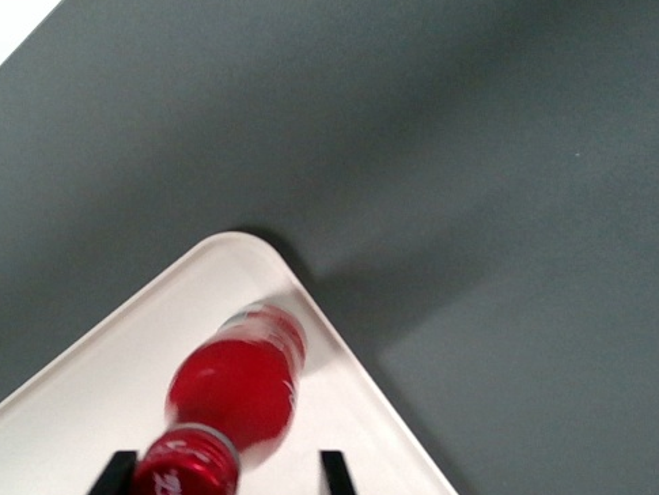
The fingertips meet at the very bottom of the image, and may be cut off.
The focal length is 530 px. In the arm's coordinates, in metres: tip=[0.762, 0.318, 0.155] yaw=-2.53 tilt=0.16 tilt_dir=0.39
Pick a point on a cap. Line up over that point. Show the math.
Cap: at (182, 486)
Spot straight below the gripper: (221, 475)
Offset right in the image ≈ -0.003 m
Offset up in the image ≈ 0.010 m (measured in the arm's xy plane; from this camera angle, the point appears below the landing spot)
Image right, in the arm's axes = (cos(yaw), sin(yaw)) = (cos(-2.53), sin(-2.53)) = (-0.819, -0.574)
Image up, in the arm's axes = (-sin(yaw), cos(yaw)) = (0.574, -0.819)
Move = offset right × image right + offset up × image up = -0.003 × (-0.819, -0.574) + 0.010 × (0.574, -0.819) = (0.008, -0.006) m
Target = tip + move = (0.762, 0.318) + (0.008, -0.006) = (0.770, 0.312) m
Distance to move = √(0.008² + (-0.006)²) = 0.010 m
Lined up to begin with (within 0.02 m)? 0.010 < 0.02, so yes
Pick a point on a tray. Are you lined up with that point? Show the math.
Tray: at (31, 458)
Spot straight below the gripper: (221, 475)
Offset right in the image ≈ -0.162 m
Offset up in the image ≈ -0.067 m (measured in the arm's xy plane; from this camera angle, the point appears above the landing spot)
Image right, in the arm's axes = (cos(yaw), sin(yaw)) = (cos(-2.53), sin(-2.53)) = (-0.819, -0.574)
Image up, in the arm's axes = (-sin(yaw), cos(yaw)) = (0.574, -0.819)
Move = offset right × image right + offset up × image up = -0.162 × (-0.819, -0.574) + (-0.067) × (0.574, -0.819) = (0.094, 0.148) m
Target = tip + move = (0.762, 0.318) + (0.094, 0.148) = (0.856, 0.466) m
Distance to move = √(0.094² + 0.148²) = 0.175 m
Lined up (within 0.02 m)? 0.175 ≥ 0.02, so no
